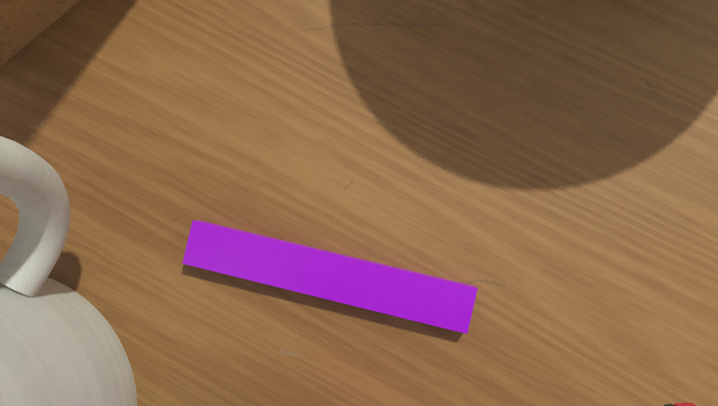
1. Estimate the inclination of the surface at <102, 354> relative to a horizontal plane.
82 deg
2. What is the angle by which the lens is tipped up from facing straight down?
5 deg
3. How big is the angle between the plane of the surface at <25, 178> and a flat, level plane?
89 deg
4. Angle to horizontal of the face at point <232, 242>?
0 deg
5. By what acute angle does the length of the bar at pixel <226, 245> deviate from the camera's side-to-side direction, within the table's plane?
13 deg
